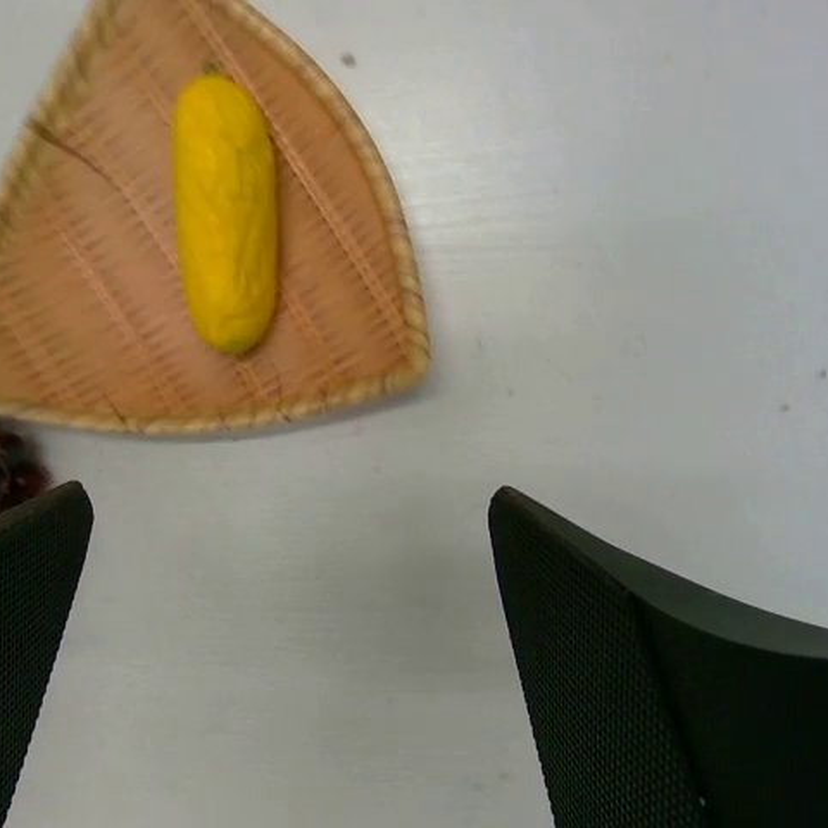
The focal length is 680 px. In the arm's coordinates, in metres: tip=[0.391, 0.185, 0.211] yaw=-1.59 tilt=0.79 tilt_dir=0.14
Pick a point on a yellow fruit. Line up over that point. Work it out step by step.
Yellow fruit: pixel (225, 211)
Spot straight below the gripper: (364, 415)
Offset right in the picture ≈ -0.058 m
Offset up in the picture ≈ 0.092 m
Picture right, in the arm's axes = (cos(yaw), sin(yaw)) = (cos(-1.59), sin(-1.59)) = (-0.019, -1.000)
Picture up, in the arm's axes = (-sin(yaw), cos(yaw)) = (1.000, -0.019)
Move = offset right × picture right + offset up × picture up = -0.058 × (-0.019, -1.000) + 0.092 × (1.000, -0.019) = (0.093, 0.056) m
Target = tip + move = (0.391, 0.185) + (0.093, 0.056) = (0.484, 0.241) m
Length of the move = √(0.093² + 0.056²) = 0.109 m
Lined up to begin with (within 0.02 m)? 0.109 ≥ 0.02, so no
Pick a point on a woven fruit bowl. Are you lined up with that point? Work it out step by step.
Woven fruit bowl: pixel (92, 311)
Spot straight below the gripper: (364, 415)
Offset right in the picture ≈ -0.135 m
Offset up in the picture ≈ 0.050 m
Picture right, in the arm's axes = (cos(yaw), sin(yaw)) = (cos(-1.59), sin(-1.59)) = (-0.019, -1.000)
Picture up, in the arm's axes = (-sin(yaw), cos(yaw)) = (1.000, -0.019)
Move = offset right × picture right + offset up × picture up = -0.135 × (-0.019, -1.000) + 0.050 × (1.000, -0.019) = (0.053, 0.134) m
Target = tip + move = (0.391, 0.185) + (0.053, 0.134) = (0.444, 0.319) m
Length of the move = √(0.053² + 0.134²) = 0.144 m
Lined up (within 0.02 m)? 0.144 ≥ 0.02, so no
